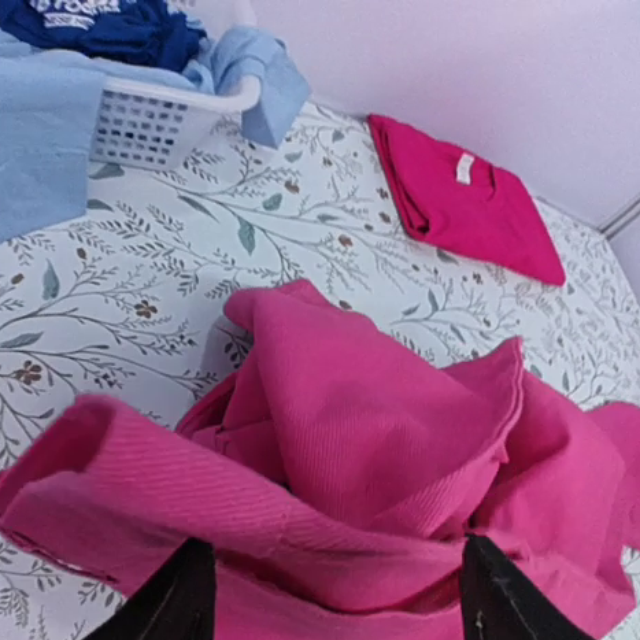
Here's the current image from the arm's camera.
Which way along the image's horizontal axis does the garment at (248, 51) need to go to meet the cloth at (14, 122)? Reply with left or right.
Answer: Left.
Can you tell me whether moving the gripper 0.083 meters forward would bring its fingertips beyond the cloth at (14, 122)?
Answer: No.
